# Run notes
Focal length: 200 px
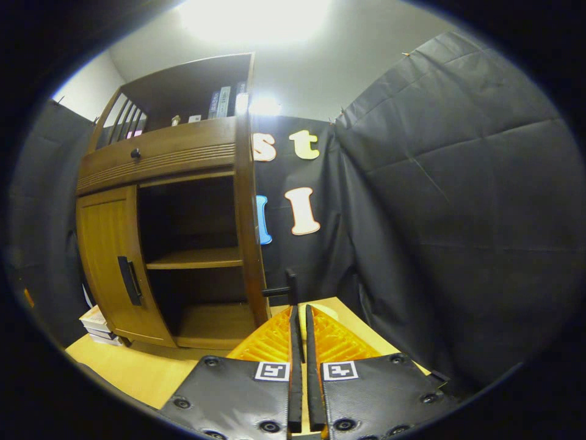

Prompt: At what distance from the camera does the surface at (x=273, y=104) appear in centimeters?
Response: 141.2 centimetres, roughly.

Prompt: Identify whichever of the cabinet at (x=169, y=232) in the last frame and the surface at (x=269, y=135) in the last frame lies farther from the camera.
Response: The surface at (x=269, y=135) in the last frame.

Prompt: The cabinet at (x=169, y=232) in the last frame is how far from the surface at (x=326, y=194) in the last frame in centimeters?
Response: They're about 98.4 centimetres apart.

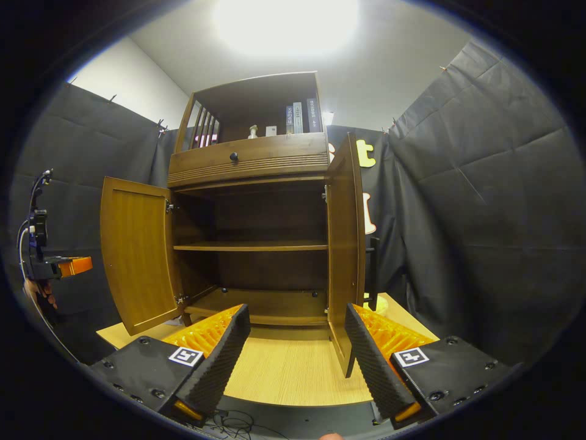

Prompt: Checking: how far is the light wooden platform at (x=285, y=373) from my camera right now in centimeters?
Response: Looks like 38.4 centimetres.

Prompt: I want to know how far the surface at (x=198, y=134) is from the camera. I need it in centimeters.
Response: Estimated at 81.0 centimetres.

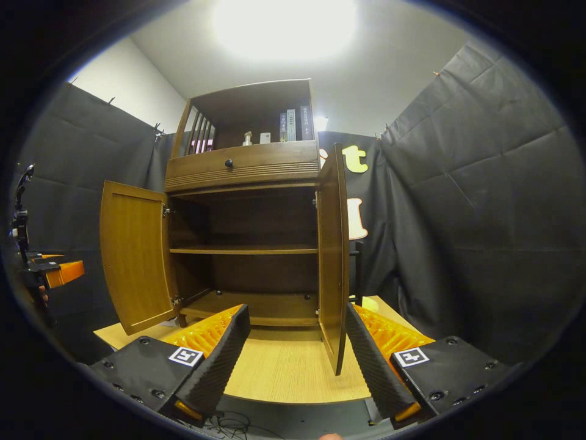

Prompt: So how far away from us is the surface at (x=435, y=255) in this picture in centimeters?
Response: Depth: 83.6 centimetres.

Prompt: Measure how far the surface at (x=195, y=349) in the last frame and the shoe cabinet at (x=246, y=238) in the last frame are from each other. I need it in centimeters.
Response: Approximately 87.1 centimetres.

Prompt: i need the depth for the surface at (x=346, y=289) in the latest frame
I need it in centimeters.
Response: I'd say 29.6 centimetres.

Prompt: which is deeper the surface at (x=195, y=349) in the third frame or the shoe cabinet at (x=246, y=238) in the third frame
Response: The shoe cabinet at (x=246, y=238) in the third frame, by depth.

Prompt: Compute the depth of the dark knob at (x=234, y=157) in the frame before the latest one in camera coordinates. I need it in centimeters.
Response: Around 56.8 centimetres.

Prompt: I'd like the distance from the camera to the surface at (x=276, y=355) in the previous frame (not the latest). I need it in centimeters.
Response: Around 48.0 centimetres.

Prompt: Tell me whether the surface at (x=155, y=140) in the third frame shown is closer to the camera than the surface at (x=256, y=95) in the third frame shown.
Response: No

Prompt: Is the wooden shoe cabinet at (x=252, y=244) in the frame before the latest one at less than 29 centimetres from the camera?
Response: No

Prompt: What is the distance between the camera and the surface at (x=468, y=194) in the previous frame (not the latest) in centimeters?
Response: About 60.7 centimetres from the camera.

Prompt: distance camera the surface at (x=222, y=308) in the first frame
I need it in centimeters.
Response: Around 71.1 centimetres.

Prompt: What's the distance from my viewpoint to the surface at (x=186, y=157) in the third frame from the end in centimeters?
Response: I'd estimate 38.8 centimetres.

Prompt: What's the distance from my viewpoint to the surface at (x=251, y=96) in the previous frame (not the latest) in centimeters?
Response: Its depth is about 79.0 centimetres.

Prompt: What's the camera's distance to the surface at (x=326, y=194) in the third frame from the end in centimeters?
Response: It's about 130.3 centimetres away.

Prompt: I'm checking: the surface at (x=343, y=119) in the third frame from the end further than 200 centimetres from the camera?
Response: No

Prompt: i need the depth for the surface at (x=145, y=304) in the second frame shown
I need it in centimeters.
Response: The camera is 44.7 centimetres from the surface at (x=145, y=304) in the second frame shown.

